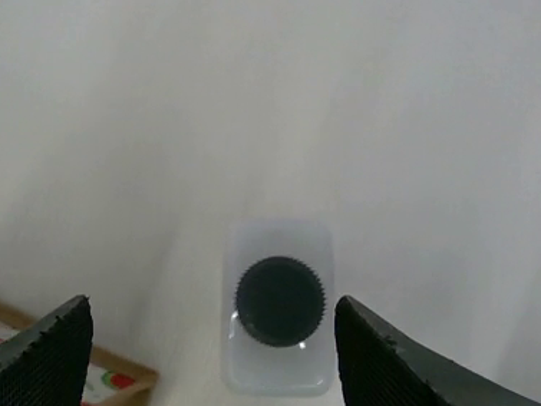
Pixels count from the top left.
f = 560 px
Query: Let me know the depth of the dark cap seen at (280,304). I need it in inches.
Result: Estimated at 8.4 inches.
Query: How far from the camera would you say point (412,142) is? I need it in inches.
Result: Roughly 16.6 inches.
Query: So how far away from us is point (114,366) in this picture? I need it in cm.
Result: 36.7 centimeters or so.
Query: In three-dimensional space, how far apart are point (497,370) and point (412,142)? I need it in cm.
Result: It comes to 16.9 centimeters.
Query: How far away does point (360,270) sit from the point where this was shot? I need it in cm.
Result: 39.8 centimeters.
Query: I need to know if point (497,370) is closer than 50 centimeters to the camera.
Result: Yep
